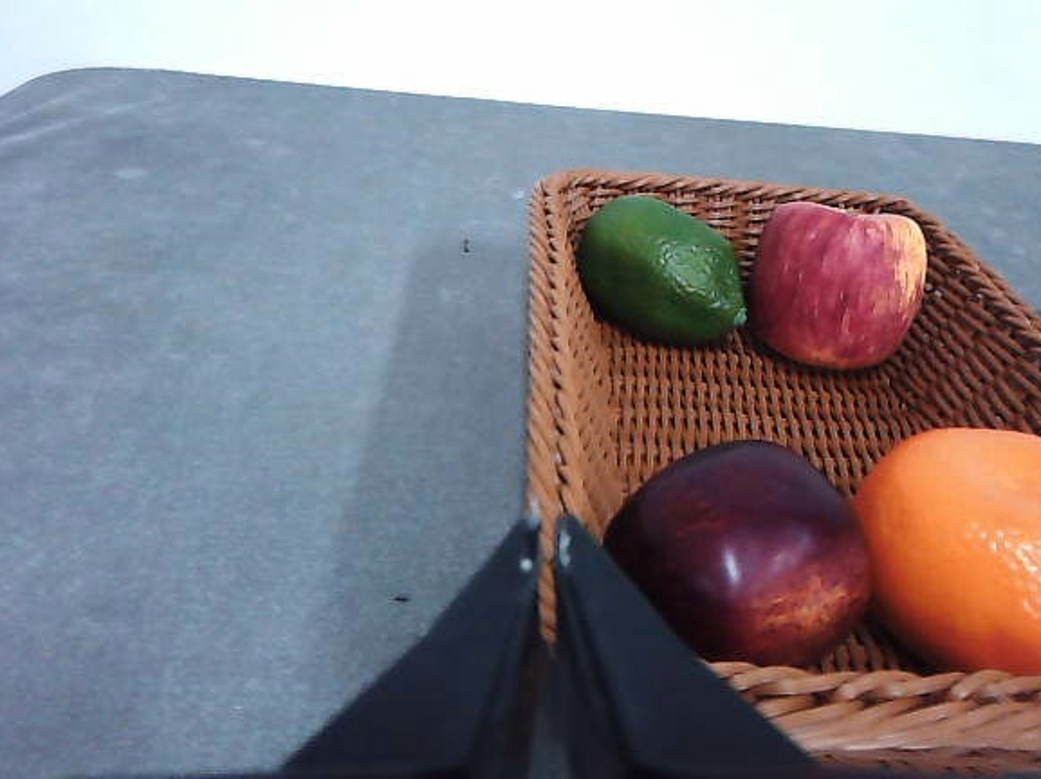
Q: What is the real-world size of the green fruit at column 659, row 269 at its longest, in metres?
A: 0.080
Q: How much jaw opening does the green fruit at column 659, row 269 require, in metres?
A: 0.057
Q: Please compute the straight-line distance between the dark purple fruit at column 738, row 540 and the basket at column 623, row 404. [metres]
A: 0.138
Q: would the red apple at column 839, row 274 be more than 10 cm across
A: No.
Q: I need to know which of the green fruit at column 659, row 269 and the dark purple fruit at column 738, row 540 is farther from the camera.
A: green fruit
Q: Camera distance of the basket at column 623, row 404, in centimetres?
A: 33.4
